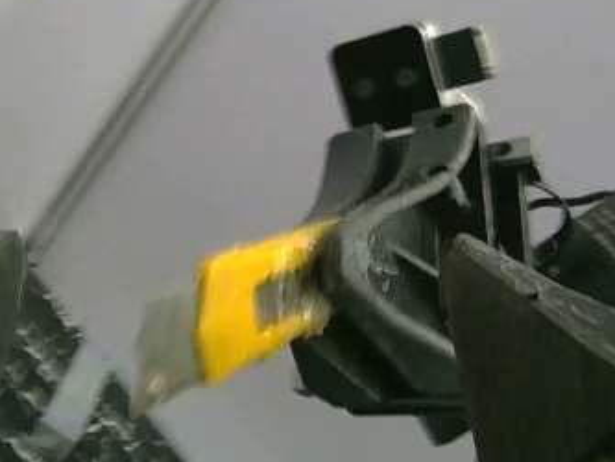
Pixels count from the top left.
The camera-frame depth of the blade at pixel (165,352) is 129 mm.
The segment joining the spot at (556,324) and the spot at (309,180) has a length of 823 mm.
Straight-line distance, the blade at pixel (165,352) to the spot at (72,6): 789 mm.
